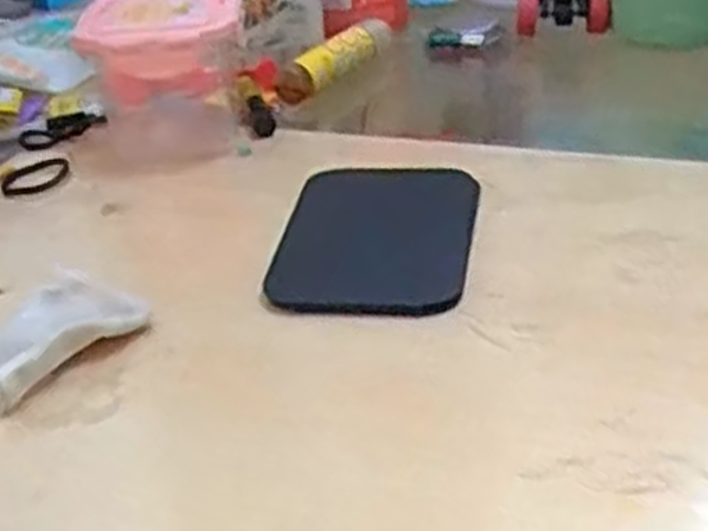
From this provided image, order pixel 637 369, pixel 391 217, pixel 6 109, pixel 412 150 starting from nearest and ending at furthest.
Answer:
pixel 637 369 → pixel 391 217 → pixel 412 150 → pixel 6 109

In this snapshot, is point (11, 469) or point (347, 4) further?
point (347, 4)

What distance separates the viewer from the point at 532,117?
0.974 metres

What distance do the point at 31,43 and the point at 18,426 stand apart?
53.1 cm

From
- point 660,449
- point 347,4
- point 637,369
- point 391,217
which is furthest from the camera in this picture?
point 347,4

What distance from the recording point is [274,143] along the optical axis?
2.450ft

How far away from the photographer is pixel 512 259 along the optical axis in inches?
22.21

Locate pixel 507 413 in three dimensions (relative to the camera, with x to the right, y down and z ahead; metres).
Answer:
(0.070, 0.068, 0.449)

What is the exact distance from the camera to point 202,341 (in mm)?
525

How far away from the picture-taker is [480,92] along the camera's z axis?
100.8 cm

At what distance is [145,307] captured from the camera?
0.551 meters

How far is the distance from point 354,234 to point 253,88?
0.782 ft

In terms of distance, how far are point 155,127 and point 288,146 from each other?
13.3 cm

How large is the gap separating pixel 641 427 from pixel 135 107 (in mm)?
521

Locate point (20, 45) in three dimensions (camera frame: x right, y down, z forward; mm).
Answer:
(-299, -198, 904)

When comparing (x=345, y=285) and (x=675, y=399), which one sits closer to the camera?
(x=675, y=399)

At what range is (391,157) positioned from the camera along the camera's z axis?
2.268 ft

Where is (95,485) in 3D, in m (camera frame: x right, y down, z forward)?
(-0.113, 0.097, 0.435)

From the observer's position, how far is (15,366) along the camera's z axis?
0.488m

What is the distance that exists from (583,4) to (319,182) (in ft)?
1.206

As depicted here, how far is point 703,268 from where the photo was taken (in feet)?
1.763

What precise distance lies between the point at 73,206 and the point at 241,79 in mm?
178
